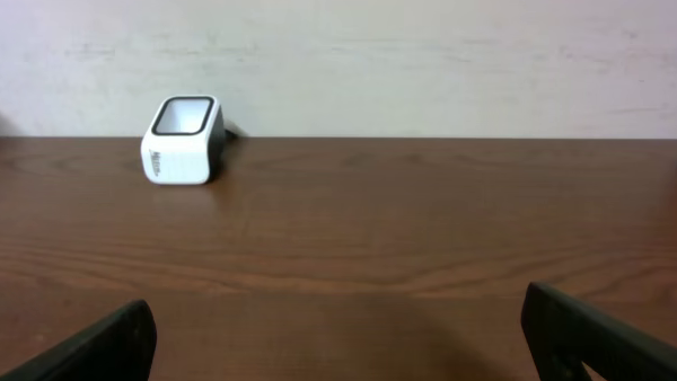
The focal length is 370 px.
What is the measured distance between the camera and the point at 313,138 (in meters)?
0.60

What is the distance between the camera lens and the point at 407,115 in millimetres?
584

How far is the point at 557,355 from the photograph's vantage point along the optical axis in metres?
0.08

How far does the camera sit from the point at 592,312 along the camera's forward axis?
0.08 m

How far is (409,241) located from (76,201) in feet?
1.33

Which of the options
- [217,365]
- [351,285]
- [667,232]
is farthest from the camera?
[667,232]

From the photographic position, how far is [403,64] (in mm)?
543

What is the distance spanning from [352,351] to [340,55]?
41.6 cm

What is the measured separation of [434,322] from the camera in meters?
0.29

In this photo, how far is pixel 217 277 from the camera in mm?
333

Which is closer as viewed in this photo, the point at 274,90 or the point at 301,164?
the point at 301,164

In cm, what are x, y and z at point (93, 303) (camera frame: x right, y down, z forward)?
(-21.1, 9.8, 30.6)

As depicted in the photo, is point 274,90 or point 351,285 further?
point 274,90

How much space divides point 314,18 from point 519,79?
12.43 inches

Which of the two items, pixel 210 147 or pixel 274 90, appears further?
pixel 274 90

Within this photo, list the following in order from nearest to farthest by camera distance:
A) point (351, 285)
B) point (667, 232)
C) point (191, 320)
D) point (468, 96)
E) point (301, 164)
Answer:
point (191, 320), point (351, 285), point (667, 232), point (301, 164), point (468, 96)

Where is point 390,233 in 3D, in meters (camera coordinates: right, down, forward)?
(0.055, 0.046, 0.389)

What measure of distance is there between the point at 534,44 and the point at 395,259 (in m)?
0.39

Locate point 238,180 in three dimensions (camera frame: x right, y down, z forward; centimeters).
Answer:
(-13.3, -1.3, 48.4)

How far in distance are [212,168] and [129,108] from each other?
0.776 feet

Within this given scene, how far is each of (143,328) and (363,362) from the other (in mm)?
205

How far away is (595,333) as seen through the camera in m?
0.07

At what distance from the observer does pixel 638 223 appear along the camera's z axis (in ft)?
1.33
